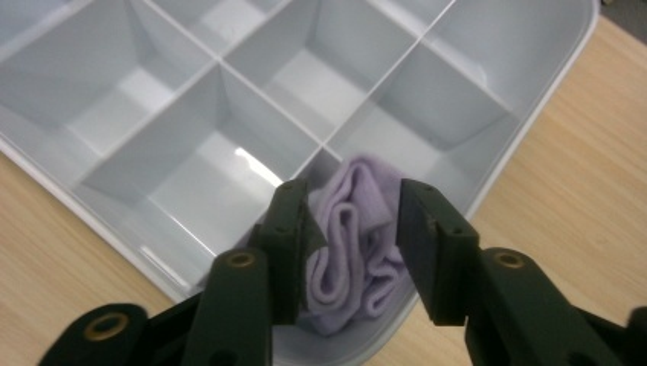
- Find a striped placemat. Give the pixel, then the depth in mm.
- This image doesn't seem to have a striped placemat in it.
- Point to the folded lilac cloth.
- (359, 252)
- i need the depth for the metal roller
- I don't see a metal roller.
